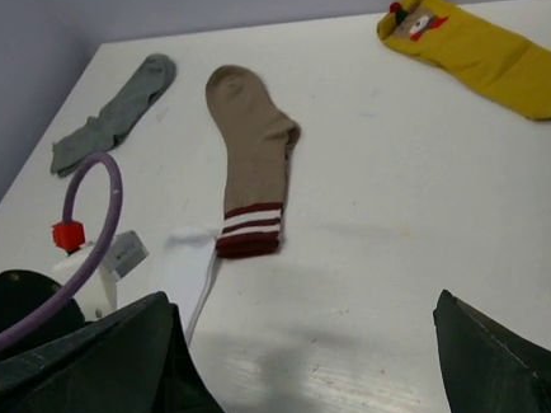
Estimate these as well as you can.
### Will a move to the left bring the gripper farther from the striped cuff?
no

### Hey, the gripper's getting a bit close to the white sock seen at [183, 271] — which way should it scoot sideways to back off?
right

